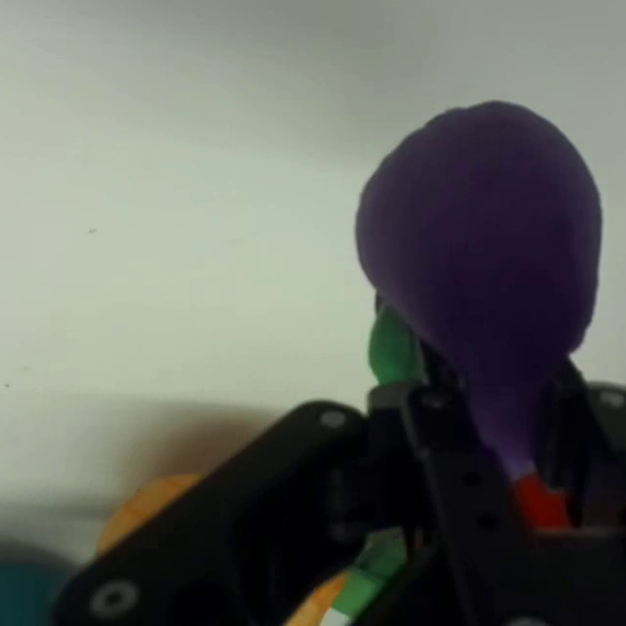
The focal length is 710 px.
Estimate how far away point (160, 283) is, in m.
0.289
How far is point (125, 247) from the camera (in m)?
0.281
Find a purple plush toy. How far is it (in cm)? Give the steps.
Position in the image: (480, 213)
Edge pixels: (421, 338), (600, 208)
Apparent size = √((600 - 421)² + (338 - 208)²) = 221 px
Real size ≈ 4.5 cm
Distance = focal length × real size / apparent size = 710 × 4.5 / 221 = 14.5 cm
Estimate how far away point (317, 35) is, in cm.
25.7
